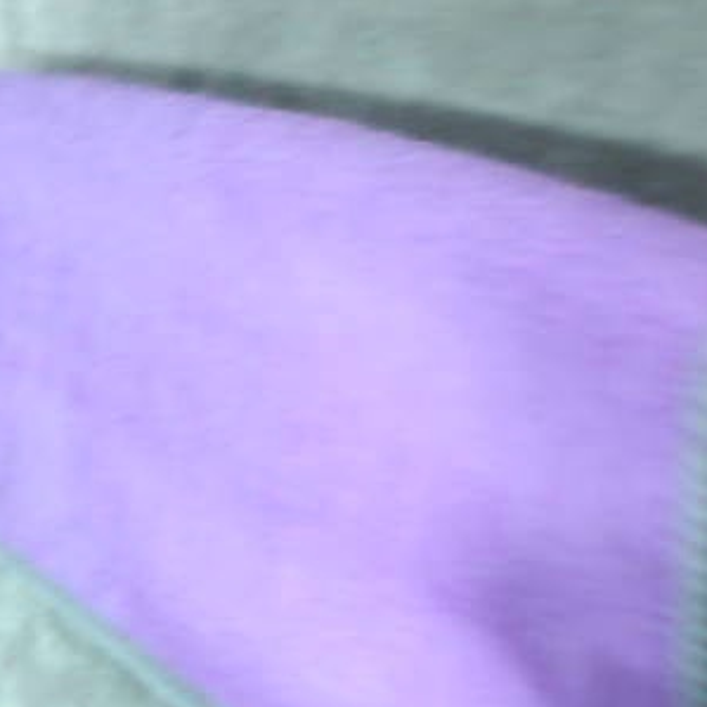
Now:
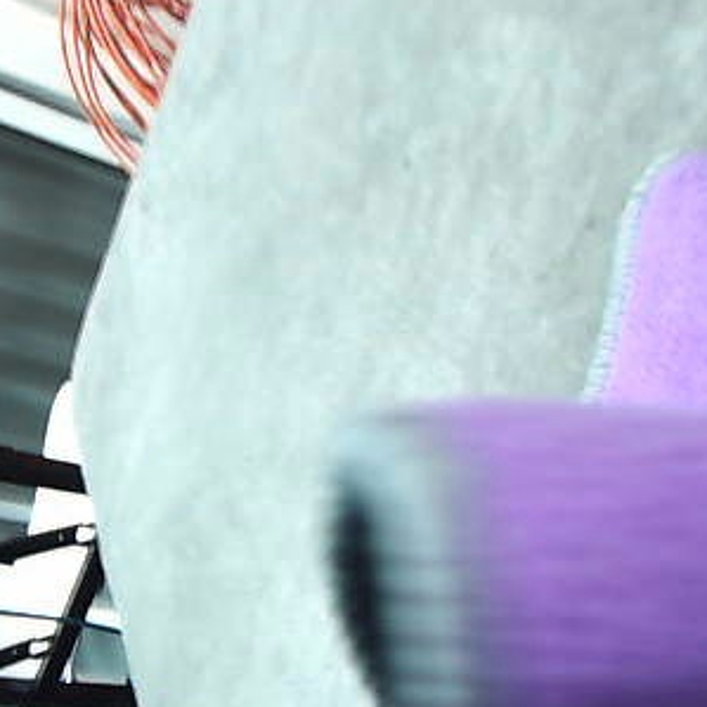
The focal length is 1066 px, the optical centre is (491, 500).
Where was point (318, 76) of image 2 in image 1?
out of view
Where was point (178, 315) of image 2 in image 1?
out of view
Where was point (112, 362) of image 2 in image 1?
out of view
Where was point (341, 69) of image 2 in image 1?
out of view
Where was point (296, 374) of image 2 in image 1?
out of view
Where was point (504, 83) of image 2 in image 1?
out of view
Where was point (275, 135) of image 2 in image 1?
out of view
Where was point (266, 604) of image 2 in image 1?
out of view
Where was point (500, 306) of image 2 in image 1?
out of view
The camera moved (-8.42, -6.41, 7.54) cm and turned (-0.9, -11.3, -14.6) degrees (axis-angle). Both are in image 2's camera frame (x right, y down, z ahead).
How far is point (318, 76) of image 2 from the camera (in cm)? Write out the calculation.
Same point in image 1: out of view, so can't triangulate
Depth ≈ 42.4 cm
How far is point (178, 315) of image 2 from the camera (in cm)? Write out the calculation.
Same point in image 1: out of view, so can't triangulate
Depth ≈ 51.2 cm
